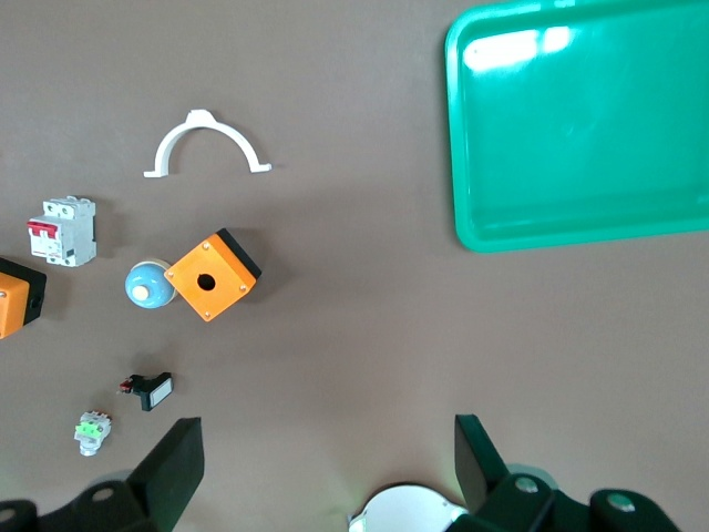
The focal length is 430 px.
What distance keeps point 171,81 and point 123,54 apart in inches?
2.31

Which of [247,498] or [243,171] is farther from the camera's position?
[247,498]

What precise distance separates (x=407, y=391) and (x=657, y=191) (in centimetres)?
40.7

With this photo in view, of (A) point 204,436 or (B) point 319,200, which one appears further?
(A) point 204,436

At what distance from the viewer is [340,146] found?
1.663ft

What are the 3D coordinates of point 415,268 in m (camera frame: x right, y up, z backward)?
(0.076, -0.001, -0.552)

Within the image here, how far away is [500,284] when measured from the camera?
21.79 inches

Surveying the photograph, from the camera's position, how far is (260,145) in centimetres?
51.0

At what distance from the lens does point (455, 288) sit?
55.8cm

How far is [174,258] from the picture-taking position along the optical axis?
561 millimetres

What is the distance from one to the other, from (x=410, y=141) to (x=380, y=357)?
0.951ft

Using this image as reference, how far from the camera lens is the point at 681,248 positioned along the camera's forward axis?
528mm

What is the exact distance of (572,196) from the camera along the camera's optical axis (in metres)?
0.51

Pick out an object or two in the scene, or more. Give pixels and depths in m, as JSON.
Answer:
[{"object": "green tray", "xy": [460, 167], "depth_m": 0.481}, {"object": "breaker", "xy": [64, 231], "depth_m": 0.492}]

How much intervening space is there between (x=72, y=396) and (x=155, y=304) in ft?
0.80

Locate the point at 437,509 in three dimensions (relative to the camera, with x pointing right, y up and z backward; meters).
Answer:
(0.119, -0.360, -0.635)

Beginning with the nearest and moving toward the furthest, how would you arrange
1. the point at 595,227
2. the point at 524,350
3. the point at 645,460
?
the point at 595,227 → the point at 524,350 → the point at 645,460

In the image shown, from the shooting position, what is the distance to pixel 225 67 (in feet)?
1.58
